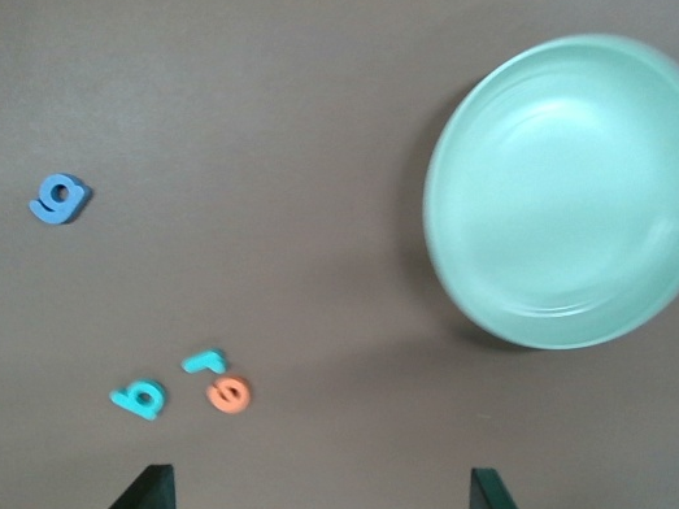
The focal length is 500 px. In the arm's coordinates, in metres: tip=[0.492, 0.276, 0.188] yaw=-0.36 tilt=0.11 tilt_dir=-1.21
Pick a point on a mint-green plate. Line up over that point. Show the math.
Mint-green plate: at (574, 178)
Going straight down, the gripper lands at: (322, 327)
Gap right in the image ~ 0.172 m
Gap up in the image ~ 0.101 m
Image right, in the arm's axes = (cos(yaw), sin(yaw)) = (cos(-0.36), sin(-0.36)) = (0.936, -0.352)
Image up, in the arm's axes = (-sin(yaw), cos(yaw)) = (0.352, 0.936)
Move = gap right * image right + gap up * image up = 0.172 * (0.936, -0.352) + 0.101 * (0.352, 0.936) = (0.197, 0.034) m
Target = tip + move = (0.492, 0.276) + (0.197, 0.034) = (0.689, 0.310) m
Distance to move = sqrt(0.197**2 + 0.034**2) = 0.200 m
Lined up to begin with (within 0.02 m)? 0.200 >= 0.02, so no
